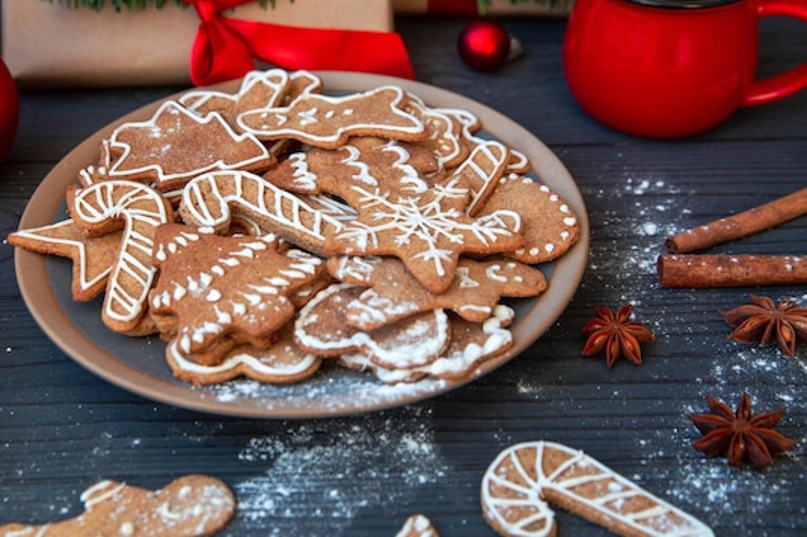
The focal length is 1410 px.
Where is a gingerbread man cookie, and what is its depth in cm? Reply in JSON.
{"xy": [337, 118], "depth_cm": 67.9}
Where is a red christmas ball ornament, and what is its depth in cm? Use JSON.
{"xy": [484, 46], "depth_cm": 79.6}
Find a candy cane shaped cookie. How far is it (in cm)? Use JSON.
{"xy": [255, 207], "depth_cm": 62.8}
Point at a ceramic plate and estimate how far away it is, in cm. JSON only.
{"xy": [323, 385], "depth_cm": 57.4}
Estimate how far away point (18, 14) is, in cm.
78.0
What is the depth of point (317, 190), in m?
0.644
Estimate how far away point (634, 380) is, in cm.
61.0
